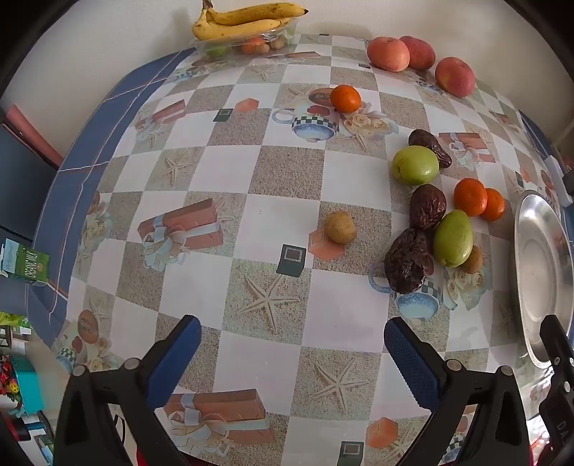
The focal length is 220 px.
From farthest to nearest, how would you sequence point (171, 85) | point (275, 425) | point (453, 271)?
point (171, 85) → point (453, 271) → point (275, 425)

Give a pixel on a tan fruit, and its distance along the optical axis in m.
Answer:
(340, 227), 0.162 m

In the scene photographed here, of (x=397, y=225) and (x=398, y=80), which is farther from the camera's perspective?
(x=398, y=80)

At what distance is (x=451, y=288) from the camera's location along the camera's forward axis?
163mm

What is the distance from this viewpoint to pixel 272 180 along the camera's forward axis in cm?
19.9

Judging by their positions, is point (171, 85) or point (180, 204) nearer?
point (180, 204)

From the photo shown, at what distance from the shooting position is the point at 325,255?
178 millimetres

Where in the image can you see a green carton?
(31, 265)

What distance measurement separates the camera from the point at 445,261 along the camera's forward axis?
0.505 feet

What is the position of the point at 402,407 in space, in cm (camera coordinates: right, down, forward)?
(9.7, 13.5, 13.9)

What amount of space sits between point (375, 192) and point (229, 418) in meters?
0.243

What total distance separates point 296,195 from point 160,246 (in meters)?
0.140

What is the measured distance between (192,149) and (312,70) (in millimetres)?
211

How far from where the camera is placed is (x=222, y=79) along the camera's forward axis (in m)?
0.252

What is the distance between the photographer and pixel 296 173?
200mm

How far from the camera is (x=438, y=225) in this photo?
0.163m

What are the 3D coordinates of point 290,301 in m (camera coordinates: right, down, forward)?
(0.000, 0.039, 0.171)

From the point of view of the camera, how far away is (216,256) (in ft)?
0.601

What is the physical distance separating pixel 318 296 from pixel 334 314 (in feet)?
0.062
